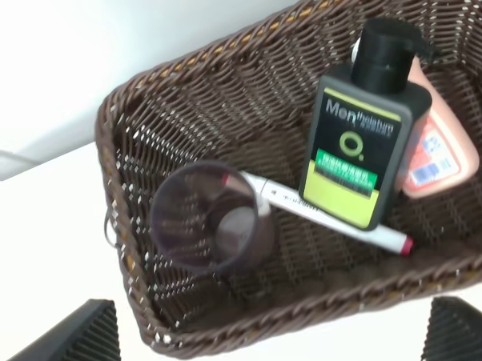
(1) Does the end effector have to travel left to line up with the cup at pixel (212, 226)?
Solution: yes
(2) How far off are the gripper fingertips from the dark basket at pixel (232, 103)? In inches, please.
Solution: 10.7 in
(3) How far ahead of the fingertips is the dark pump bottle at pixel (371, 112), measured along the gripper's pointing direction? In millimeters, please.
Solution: 182 mm
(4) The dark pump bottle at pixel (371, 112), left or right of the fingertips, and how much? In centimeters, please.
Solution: right 6.3 cm
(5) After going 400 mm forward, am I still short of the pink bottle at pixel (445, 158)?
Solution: no
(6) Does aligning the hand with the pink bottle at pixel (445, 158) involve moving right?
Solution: yes
